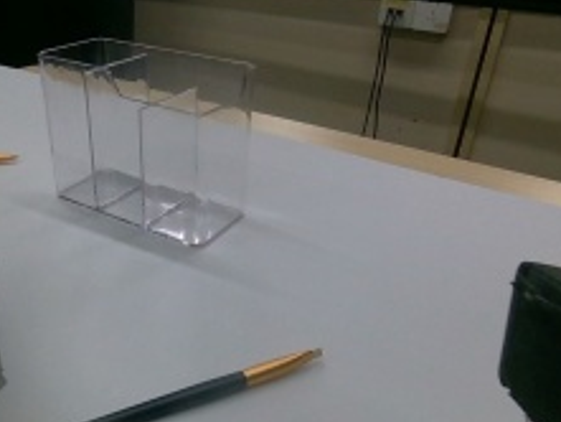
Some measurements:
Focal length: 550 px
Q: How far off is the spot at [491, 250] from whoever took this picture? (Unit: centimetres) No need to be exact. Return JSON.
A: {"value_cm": 36}
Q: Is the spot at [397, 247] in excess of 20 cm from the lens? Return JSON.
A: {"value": true}
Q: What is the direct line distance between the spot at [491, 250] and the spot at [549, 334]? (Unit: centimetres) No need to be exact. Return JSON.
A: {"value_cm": 30}
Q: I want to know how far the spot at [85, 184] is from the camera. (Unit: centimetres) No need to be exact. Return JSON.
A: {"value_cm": 36}
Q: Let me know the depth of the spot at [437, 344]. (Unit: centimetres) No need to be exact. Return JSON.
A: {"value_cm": 28}
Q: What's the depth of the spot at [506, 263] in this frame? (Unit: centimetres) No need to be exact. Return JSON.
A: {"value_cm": 35}
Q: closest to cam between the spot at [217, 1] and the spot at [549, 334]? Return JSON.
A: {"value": "spot at [549, 334]"}
